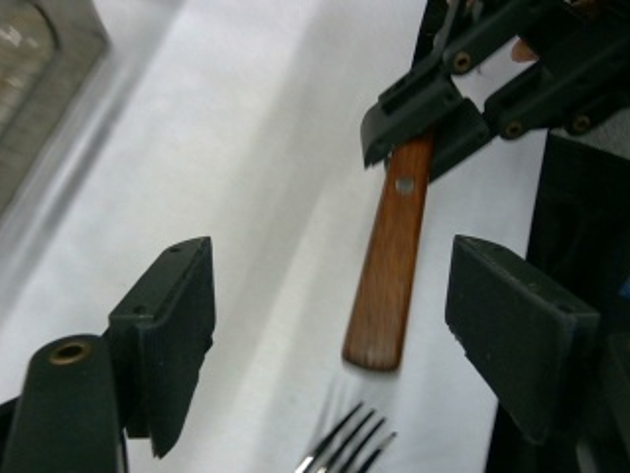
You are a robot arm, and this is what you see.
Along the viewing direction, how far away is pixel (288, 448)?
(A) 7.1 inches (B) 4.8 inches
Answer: (A)
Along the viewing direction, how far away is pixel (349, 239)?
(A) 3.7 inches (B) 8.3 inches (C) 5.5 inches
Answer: (B)
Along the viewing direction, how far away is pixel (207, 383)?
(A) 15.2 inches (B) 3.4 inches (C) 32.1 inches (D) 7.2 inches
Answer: (D)
